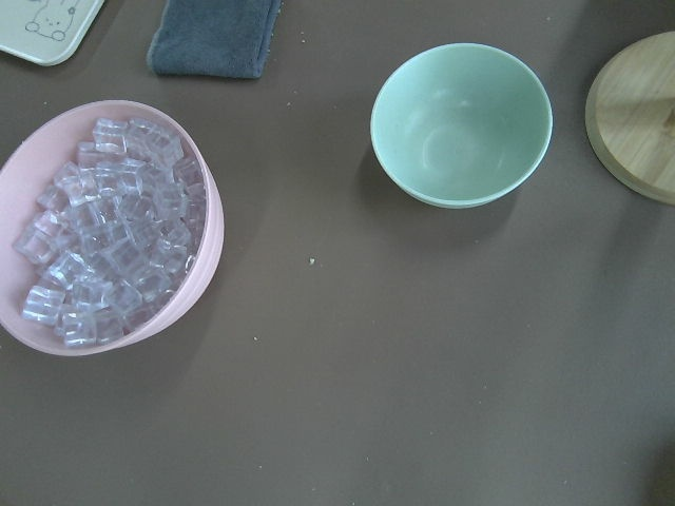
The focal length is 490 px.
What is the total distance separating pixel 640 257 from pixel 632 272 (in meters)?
0.01

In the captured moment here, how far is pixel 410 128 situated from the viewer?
16.54 inches

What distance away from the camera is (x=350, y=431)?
389mm

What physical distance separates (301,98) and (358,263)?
174 millimetres

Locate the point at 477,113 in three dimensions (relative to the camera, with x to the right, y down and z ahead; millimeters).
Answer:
(118, -118, 415)

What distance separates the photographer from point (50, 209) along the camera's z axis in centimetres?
42.4

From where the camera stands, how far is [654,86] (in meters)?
0.40

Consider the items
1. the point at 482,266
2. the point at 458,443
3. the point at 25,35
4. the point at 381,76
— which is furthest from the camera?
the point at 25,35

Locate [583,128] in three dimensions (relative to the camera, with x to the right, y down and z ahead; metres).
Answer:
(0.207, -0.104, 0.412)

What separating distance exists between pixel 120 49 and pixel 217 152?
0.18 m

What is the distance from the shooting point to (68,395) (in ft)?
1.45

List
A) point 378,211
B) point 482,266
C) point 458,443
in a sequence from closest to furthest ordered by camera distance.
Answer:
1. point 458,443
2. point 482,266
3. point 378,211

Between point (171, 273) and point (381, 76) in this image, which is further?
point (381, 76)

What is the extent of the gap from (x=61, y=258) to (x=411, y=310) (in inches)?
11.43

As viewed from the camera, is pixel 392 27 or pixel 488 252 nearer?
pixel 488 252

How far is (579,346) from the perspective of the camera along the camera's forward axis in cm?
37.2

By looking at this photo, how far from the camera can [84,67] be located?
53.0 cm

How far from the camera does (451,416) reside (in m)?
0.38

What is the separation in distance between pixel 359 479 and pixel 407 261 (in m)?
0.18

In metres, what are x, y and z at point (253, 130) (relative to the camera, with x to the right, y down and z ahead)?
(-0.082, -0.118, 0.472)

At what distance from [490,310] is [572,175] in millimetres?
132

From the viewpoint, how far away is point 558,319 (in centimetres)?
37.9

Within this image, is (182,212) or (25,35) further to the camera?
(25,35)
